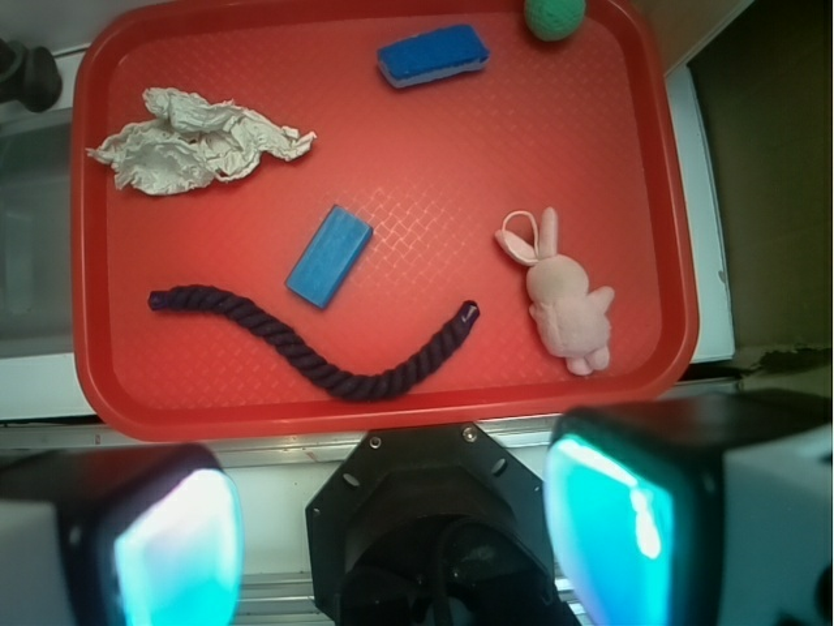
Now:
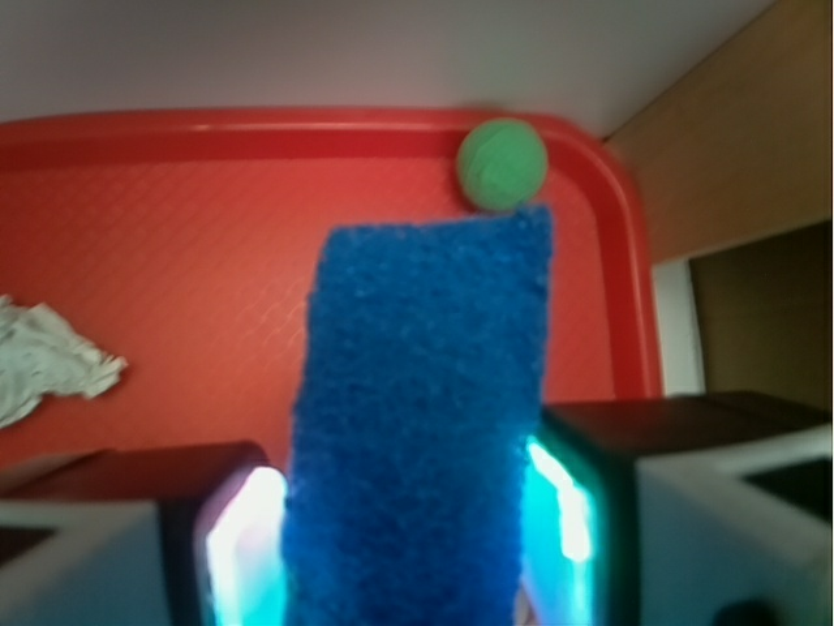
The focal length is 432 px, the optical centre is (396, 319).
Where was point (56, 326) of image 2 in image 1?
[269, 116]
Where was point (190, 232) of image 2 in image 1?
[350, 60]
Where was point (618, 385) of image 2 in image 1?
[644, 162]
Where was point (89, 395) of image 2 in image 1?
[290, 158]
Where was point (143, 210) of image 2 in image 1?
[319, 47]
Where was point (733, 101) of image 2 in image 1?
out of view
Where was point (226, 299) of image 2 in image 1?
[375, 100]
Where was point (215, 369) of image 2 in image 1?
[370, 143]
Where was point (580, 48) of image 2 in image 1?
out of view
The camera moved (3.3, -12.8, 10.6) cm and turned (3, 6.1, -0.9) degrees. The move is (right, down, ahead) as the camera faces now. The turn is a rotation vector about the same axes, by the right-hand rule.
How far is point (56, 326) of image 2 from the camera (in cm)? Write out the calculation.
In image 1: (269, 116)
Lens distortion: too large to triangulate
Estimated depth ≈ 17.9 cm
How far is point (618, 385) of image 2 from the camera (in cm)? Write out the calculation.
In image 1: (644, 162)
Lens distortion: too large to triangulate
Estimated depth ≈ 21.6 cm
